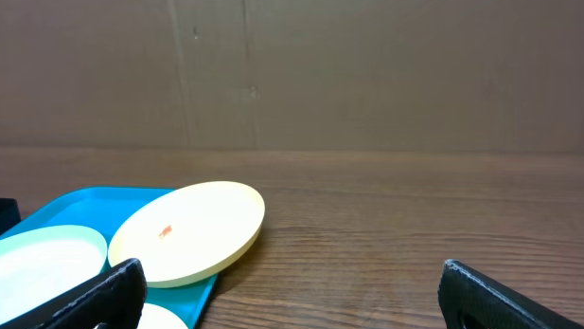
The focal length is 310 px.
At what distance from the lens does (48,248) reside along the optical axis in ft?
1.214

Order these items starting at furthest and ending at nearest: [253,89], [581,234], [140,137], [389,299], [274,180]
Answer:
1. [140,137]
2. [253,89]
3. [274,180]
4. [581,234]
5. [389,299]

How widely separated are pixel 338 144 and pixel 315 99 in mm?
102

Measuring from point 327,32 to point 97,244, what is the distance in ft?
1.539

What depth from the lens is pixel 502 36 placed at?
498 millimetres

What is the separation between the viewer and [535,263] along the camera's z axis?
0.330 metres

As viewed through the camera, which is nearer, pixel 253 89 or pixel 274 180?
pixel 274 180

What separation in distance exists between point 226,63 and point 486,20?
45.0 centimetres

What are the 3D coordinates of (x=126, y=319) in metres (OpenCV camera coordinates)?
(-0.046, 0.043, 0.085)

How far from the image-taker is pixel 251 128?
629mm

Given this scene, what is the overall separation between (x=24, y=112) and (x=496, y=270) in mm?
938

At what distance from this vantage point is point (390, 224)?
0.404 m

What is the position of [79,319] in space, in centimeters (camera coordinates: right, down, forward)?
(-4.7, 3.4, 6.7)

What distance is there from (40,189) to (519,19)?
0.849 m

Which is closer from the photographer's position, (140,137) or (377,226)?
(377,226)

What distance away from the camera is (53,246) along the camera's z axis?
1.222 ft

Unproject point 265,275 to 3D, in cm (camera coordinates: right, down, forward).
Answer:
(-2.9, 12.0, 33.3)

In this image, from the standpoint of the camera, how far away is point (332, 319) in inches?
11.08

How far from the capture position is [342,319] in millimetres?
282

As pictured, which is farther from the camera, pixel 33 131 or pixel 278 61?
pixel 33 131

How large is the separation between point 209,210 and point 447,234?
31.2 cm

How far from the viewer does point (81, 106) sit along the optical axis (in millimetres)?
665

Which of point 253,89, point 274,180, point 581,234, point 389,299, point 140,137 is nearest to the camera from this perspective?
point 389,299
